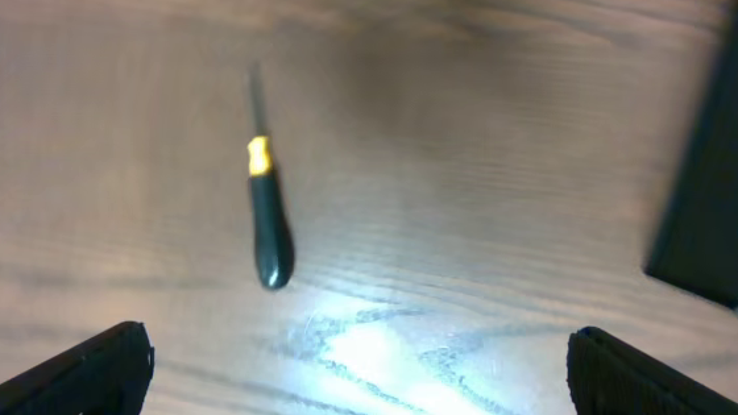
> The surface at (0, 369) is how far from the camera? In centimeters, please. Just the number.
31.8
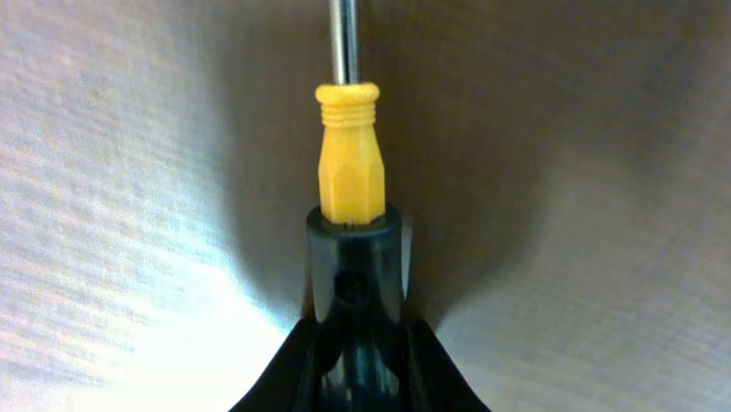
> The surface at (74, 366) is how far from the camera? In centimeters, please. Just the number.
10.5
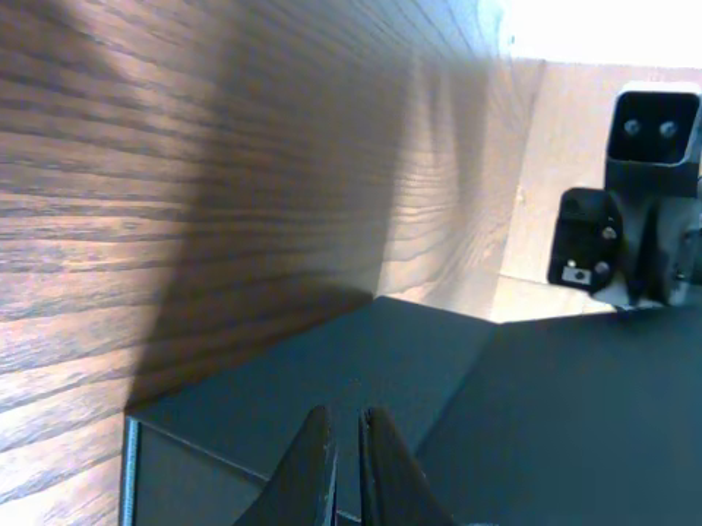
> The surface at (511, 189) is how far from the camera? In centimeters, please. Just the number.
85.5
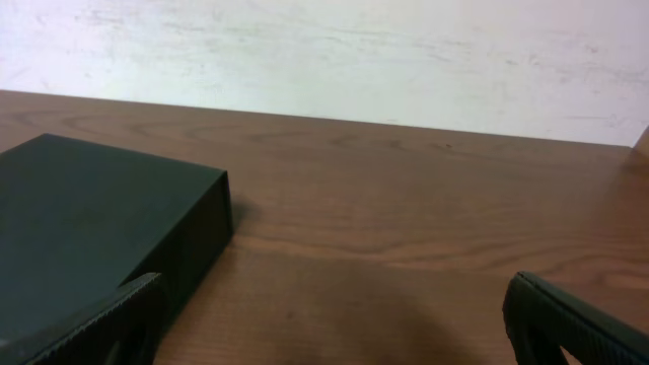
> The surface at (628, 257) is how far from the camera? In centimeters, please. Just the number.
36.1
